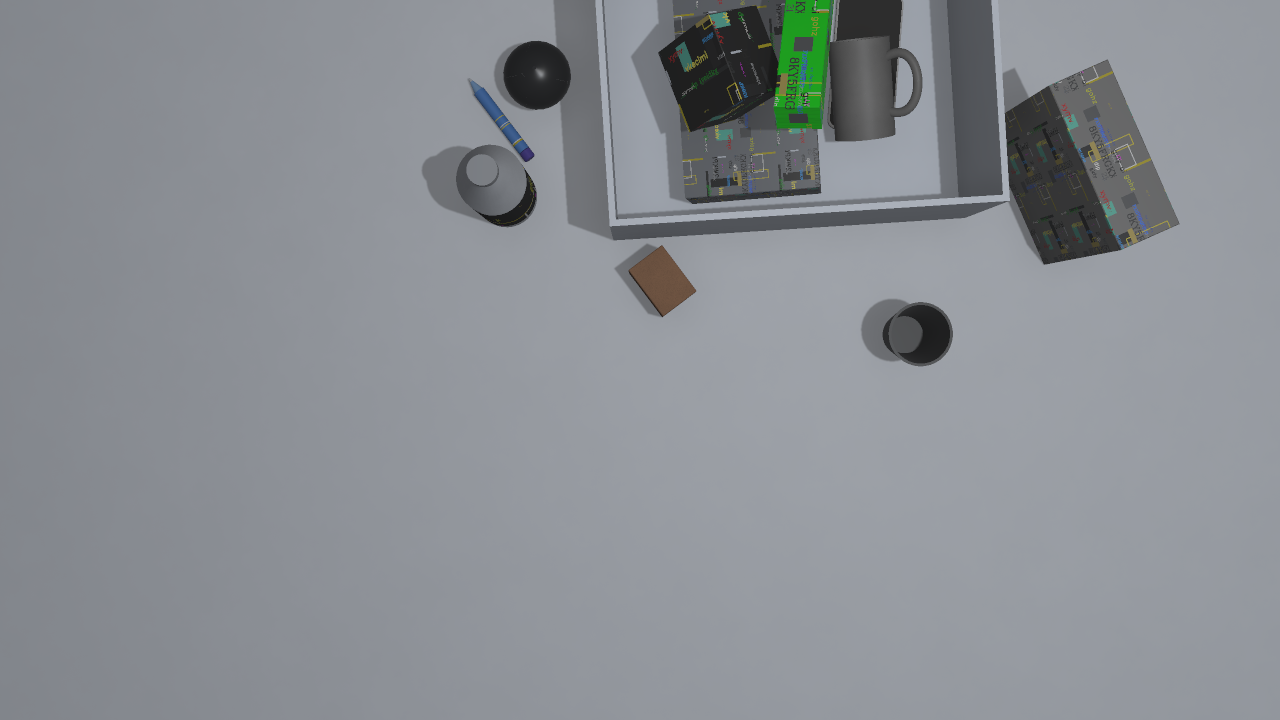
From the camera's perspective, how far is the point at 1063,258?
4.352ft

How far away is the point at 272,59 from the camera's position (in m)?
1.39

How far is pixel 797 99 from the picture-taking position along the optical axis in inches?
46.77

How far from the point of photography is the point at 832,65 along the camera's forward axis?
52.21 inches

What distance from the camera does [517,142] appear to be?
137.9 cm

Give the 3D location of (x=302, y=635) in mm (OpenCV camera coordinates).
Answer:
(-385, 315, 1402)

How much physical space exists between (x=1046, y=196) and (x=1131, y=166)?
0.13 metres

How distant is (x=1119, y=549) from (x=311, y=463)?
3.040ft

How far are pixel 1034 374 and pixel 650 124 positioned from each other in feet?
1.71

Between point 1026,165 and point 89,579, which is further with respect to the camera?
point 89,579

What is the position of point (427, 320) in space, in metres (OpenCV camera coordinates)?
(-0.242, -0.045, 1.396)

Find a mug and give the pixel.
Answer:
(867, 88)

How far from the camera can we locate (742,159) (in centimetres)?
132.0

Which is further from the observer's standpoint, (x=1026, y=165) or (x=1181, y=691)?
(x=1181, y=691)

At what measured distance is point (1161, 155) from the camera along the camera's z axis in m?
1.39

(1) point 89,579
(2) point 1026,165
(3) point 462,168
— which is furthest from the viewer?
(1) point 89,579

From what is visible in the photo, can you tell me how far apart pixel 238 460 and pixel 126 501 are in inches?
5.36

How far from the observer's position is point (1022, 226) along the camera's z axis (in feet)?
4.58

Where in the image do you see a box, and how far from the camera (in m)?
(721, 67), 1.214 m
